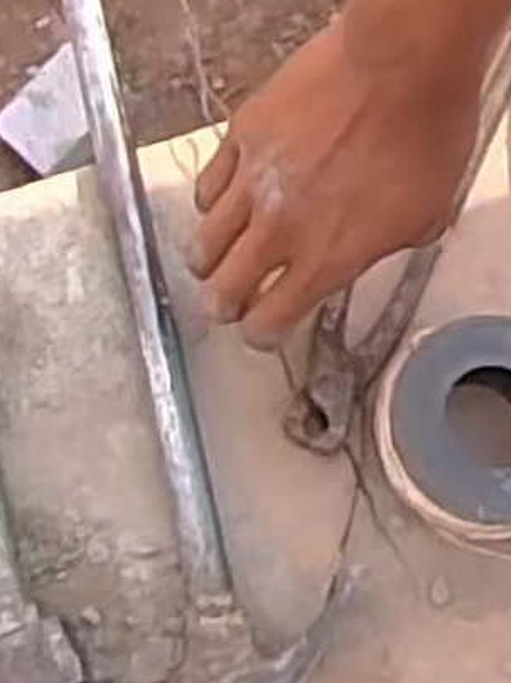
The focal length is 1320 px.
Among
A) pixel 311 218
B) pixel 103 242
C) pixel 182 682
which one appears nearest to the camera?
pixel 311 218

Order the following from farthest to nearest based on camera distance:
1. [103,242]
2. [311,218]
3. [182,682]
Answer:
[103,242]
[182,682]
[311,218]

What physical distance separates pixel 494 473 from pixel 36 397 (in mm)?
199

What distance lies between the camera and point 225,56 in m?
2.289

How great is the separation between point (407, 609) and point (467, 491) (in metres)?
0.070

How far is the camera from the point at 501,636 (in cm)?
58.1

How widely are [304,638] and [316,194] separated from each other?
186mm

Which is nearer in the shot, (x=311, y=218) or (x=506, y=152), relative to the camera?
(x=311, y=218)

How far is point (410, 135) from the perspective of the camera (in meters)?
0.471

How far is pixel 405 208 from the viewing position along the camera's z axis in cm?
49.0

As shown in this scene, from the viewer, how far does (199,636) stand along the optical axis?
0.549 meters

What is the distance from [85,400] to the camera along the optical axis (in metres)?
0.584

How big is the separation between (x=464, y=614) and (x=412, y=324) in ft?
0.406

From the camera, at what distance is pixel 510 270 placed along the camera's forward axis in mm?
611

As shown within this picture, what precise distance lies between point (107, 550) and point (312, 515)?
90 millimetres

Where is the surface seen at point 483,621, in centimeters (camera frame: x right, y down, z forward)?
(9.6, 11.7, 58.1)

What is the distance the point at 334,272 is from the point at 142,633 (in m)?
0.180

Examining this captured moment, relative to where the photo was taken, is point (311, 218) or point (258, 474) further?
point (258, 474)

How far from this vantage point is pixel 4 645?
541mm

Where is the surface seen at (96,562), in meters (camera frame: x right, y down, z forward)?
(-0.067, 0.092, 0.570)

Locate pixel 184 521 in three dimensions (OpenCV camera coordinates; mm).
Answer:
(-29, 73, 555)

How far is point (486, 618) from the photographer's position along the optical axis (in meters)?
0.580
